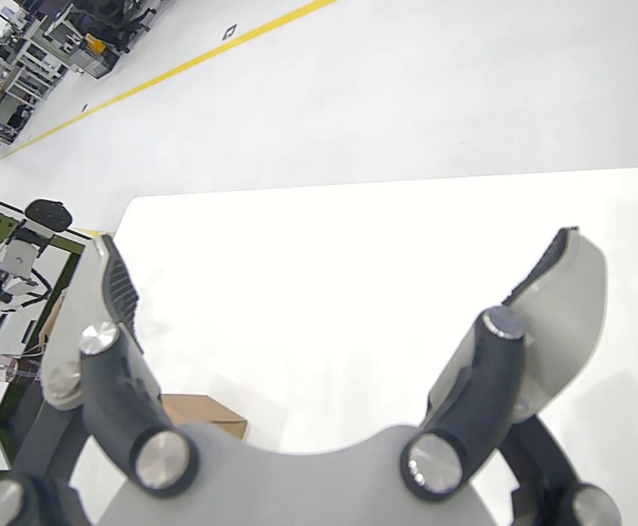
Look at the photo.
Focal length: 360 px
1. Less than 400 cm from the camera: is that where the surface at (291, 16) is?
yes
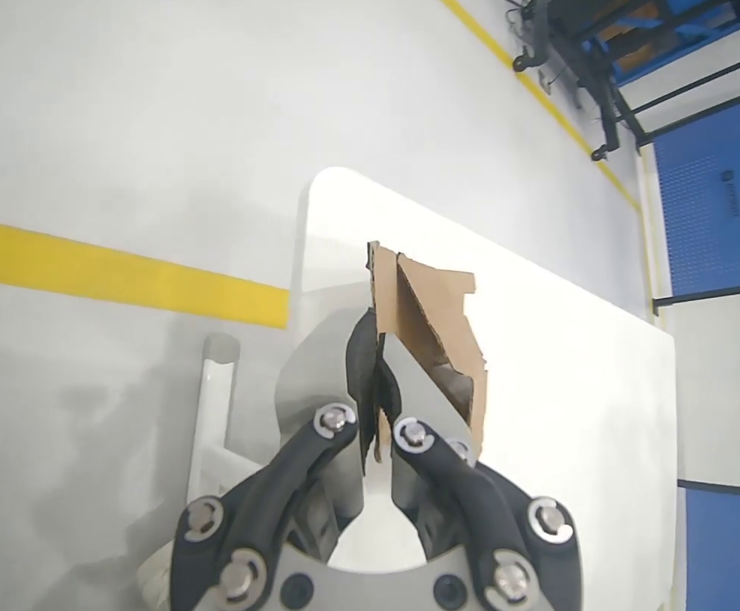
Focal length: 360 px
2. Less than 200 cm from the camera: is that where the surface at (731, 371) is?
no
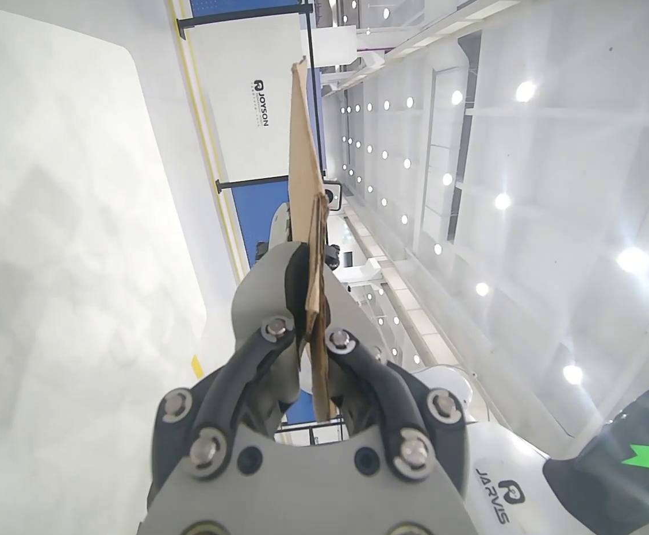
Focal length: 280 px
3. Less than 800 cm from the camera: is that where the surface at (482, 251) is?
yes
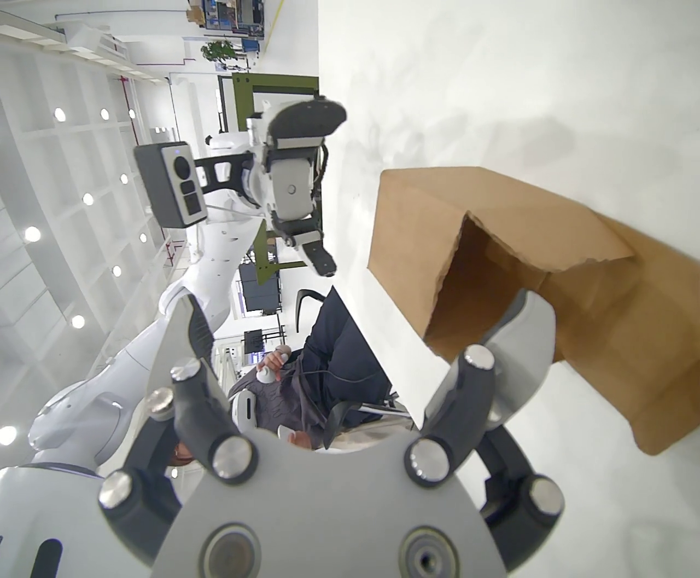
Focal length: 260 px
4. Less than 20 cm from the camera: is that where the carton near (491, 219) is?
yes
